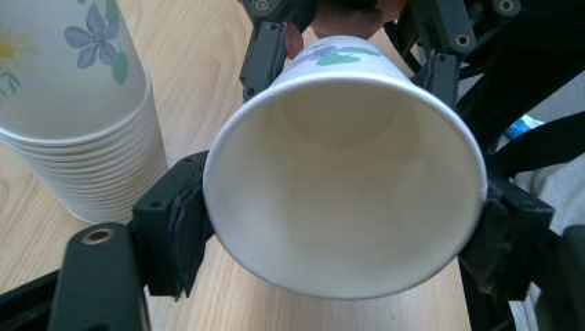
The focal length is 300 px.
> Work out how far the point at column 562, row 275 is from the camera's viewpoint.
2.4 in, roughly.
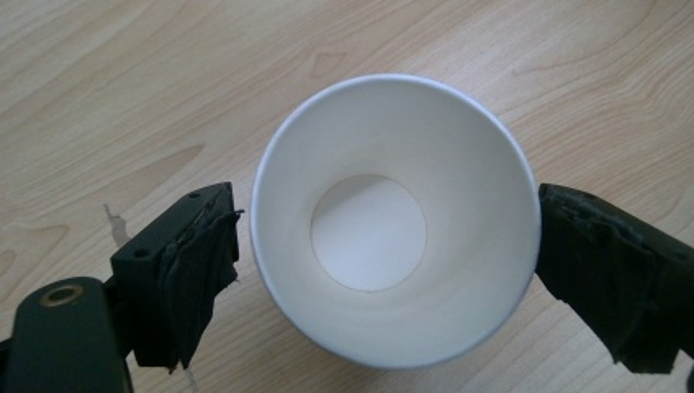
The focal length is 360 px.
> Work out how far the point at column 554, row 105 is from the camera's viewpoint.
7.1 in, roughly.
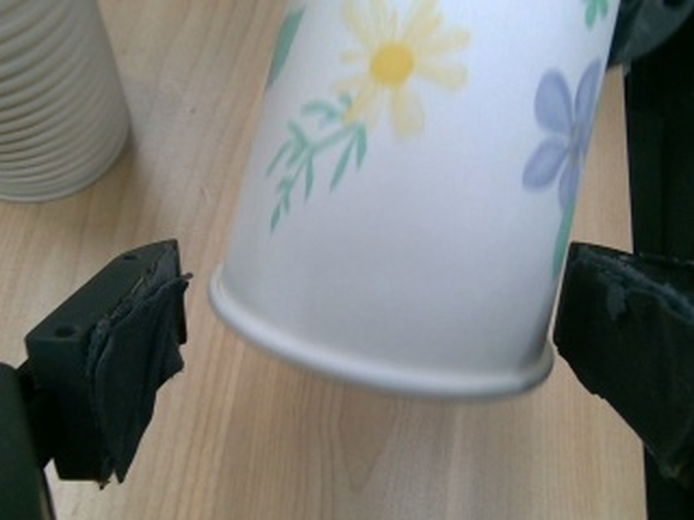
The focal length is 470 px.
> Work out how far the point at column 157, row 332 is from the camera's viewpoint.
3.2 in, roughly.
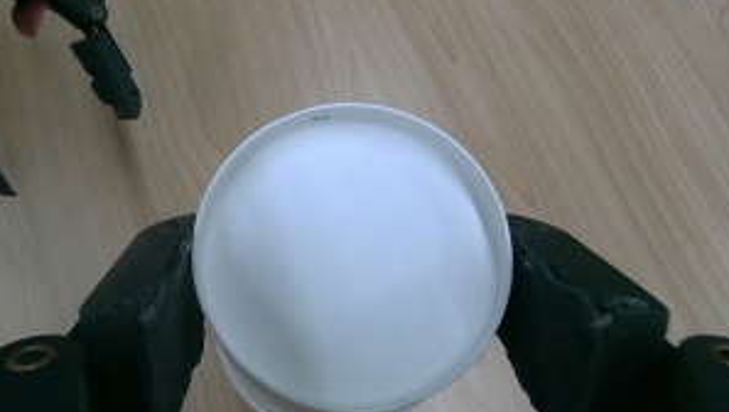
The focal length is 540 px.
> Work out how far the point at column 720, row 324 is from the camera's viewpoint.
11.4 in, roughly.
